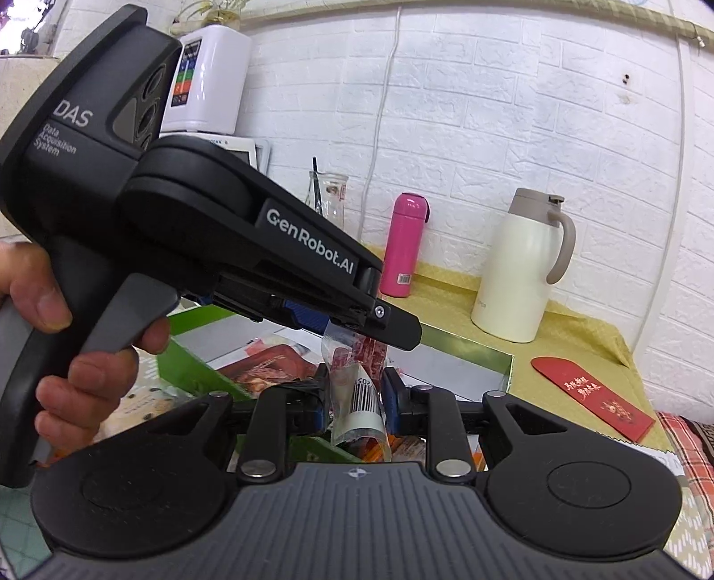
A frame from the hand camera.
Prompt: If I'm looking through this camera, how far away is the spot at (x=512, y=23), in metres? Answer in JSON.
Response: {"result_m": 0.475}

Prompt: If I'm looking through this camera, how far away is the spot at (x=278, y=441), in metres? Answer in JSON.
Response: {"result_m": 0.066}

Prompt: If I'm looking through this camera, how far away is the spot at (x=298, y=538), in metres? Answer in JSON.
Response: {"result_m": 0.038}

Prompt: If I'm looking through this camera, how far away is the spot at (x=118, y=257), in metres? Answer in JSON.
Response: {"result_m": 0.083}

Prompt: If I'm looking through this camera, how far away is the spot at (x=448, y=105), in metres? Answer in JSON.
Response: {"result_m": 0.589}

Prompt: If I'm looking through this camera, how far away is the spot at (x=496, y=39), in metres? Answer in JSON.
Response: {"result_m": 0.504}

